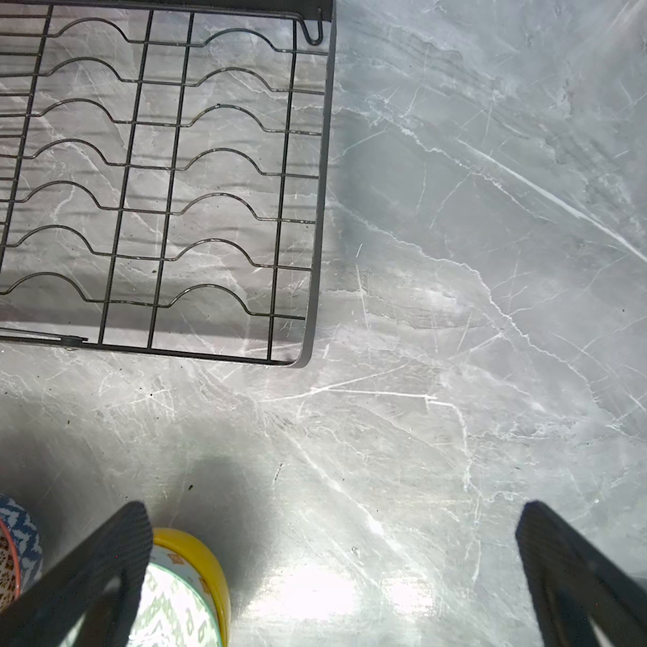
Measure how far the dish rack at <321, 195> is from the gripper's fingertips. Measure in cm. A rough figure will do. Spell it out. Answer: twenty-six centimetres
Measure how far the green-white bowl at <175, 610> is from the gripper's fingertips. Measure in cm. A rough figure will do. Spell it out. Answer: twenty-two centimetres
